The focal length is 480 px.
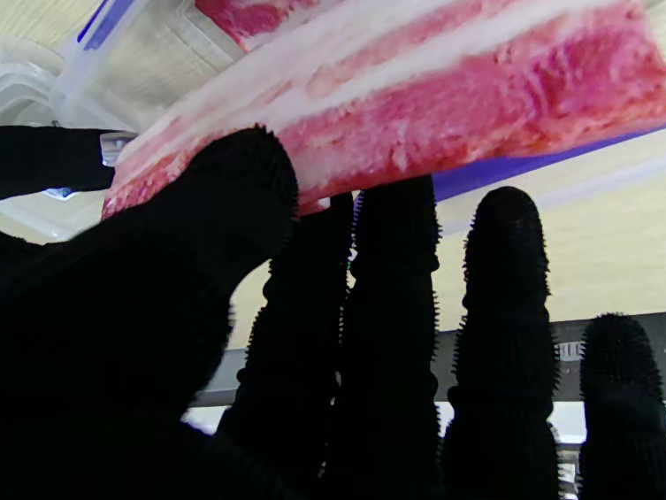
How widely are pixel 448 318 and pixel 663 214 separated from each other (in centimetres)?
18.9

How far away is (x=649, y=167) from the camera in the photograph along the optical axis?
241mm

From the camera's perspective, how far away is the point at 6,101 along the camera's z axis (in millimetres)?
271

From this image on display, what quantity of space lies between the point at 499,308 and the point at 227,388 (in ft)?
1.691

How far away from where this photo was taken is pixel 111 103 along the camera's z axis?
0.838ft

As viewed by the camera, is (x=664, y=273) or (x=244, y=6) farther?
(x=664, y=273)

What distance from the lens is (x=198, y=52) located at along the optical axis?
21.6cm

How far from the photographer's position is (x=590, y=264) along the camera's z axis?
33.1 cm

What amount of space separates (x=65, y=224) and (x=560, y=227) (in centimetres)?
37.4

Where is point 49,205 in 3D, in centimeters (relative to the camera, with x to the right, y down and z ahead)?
(-22.3, -3.5, 37.7)

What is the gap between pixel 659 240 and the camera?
0.964 ft

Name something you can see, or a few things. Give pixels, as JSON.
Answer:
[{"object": "bacon slice", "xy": [448, 76]}]

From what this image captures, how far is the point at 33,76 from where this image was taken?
0.249 meters

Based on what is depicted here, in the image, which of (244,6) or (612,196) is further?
(612,196)

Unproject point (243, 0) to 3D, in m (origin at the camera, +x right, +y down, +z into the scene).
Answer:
(-0.036, -0.099, 0.188)

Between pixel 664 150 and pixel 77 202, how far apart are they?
0.375m

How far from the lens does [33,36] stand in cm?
22.5
